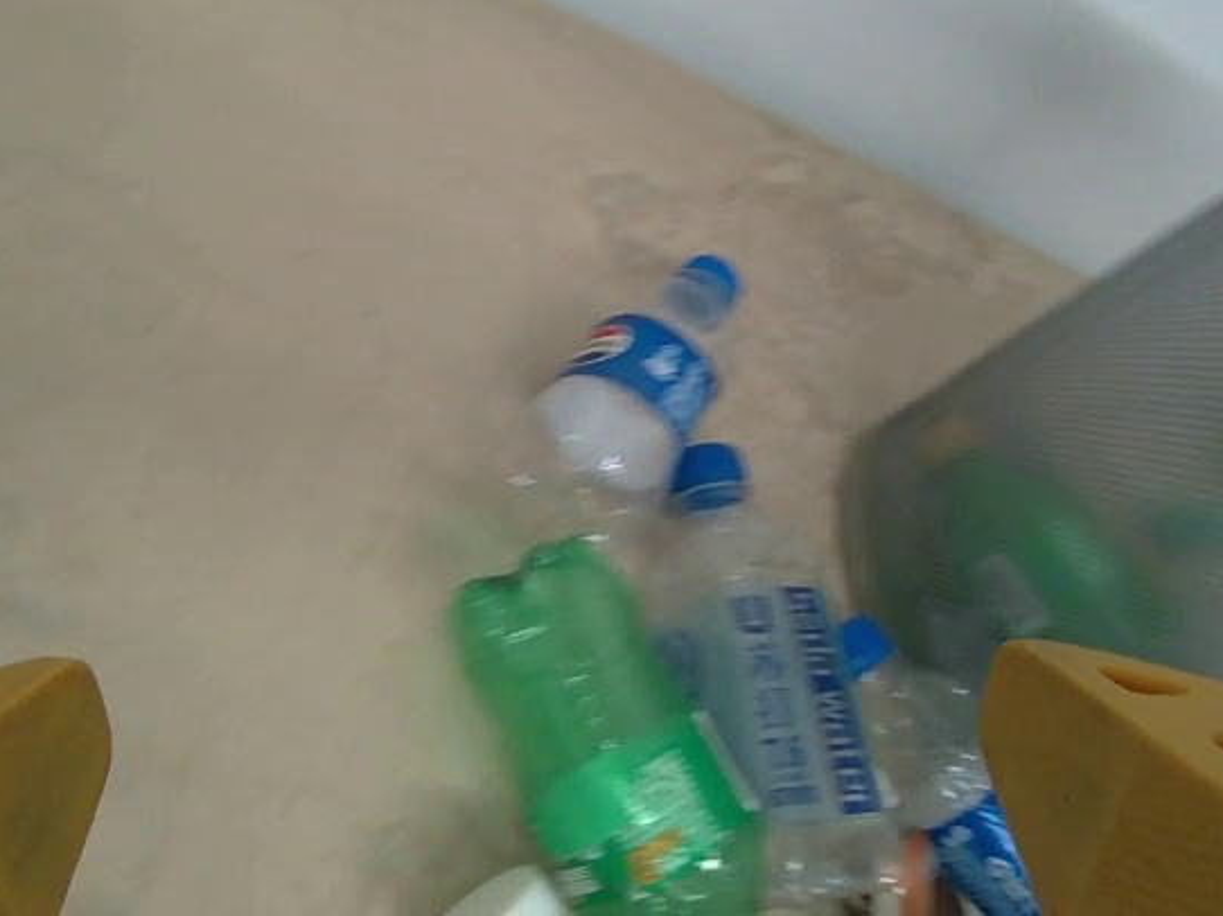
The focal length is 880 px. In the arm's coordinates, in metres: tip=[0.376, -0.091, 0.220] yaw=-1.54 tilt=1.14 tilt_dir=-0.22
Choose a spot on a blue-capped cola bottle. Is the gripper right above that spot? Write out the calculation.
Blue-capped cola bottle: pixel (628, 386)
Spot straight below the gripper: (185, 868)
Gap right in the image ≈ 0.113 m
Gap up in the image ≈ 0.159 m
Image right, in the arm's axes = (cos(yaw), sin(yaw)) = (cos(-1.54), sin(-1.54)) = (0.031, -1.000)
Image up, in the arm's axes = (-sin(yaw), cos(yaw)) = (1.000, 0.031)
Move = gap right × image right + gap up × image up = 0.113 × (0.031, -1.000) + 0.159 × (1.000, 0.031) = (0.163, -0.108) m
Goal = tip + move = (0.376, -0.091) + (0.163, -0.108) = (0.539, -0.199) m
Length of the move = √(0.163² + (-0.108)²) = 0.196 m
Lined up (within 0.02 m)? 0.196 ≥ 0.02, so no
